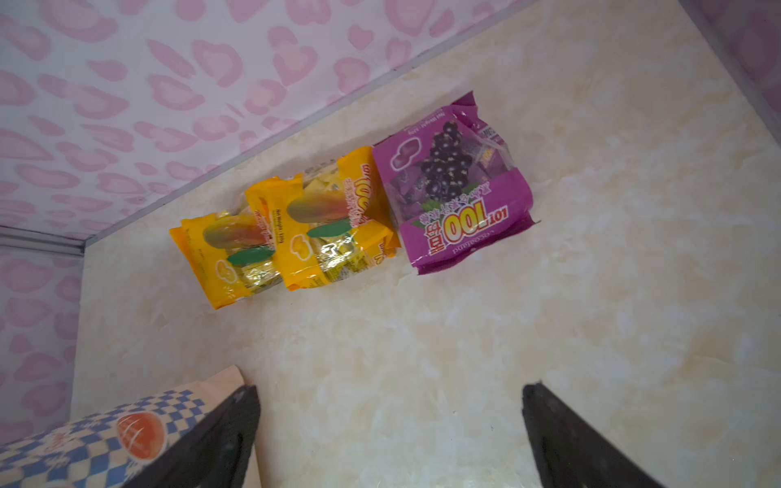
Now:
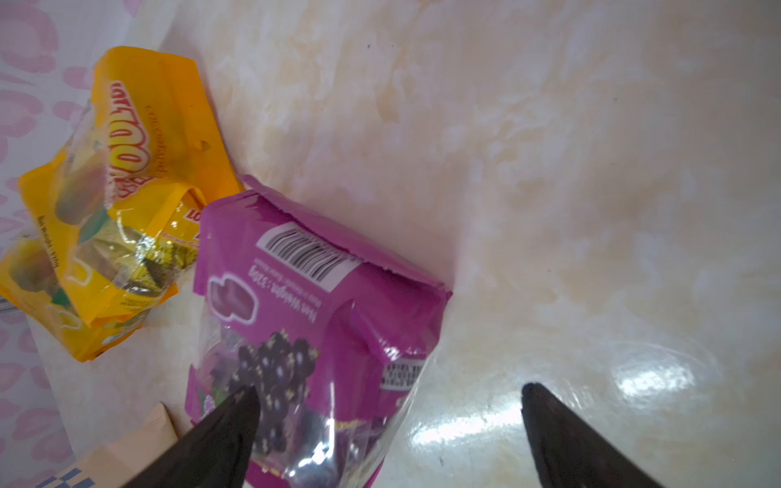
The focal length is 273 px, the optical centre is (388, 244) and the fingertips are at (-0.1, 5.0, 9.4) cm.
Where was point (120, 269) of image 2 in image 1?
[329, 259]
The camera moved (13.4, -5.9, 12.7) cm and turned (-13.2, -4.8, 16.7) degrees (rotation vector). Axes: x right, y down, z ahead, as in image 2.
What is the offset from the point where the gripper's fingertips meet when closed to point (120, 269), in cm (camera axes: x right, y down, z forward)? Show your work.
In image 1: (329, 259)
Lens distortion: small
Without the rotation = (329, 259) rotated by (13.2, 4.8, -16.7) degrees = (350, 210)
Parallax in x = 350 - 120 = 230 px
Pixels from centre = 350 - 388 = -38 px
Depth = (focal length * move right - pixels from centre * move ahead) / parallax = (273 * 13.4 - (-38) * 12.7) / 230 = (3658.2 - (-482.6)) / 230 = 4140.8 / 230 = 18.0 cm
Right of the camera: about -17.7 cm
Down from the camera: about 1.5 cm
Offset = (right, down, depth) - fingertips = (-17.7, 1.5, 18.0) - (-0.1, 5.0, 9.4) = (-17.6, -3.5, 8.6) cm
If I closed now, would that point be between the fingertips? no
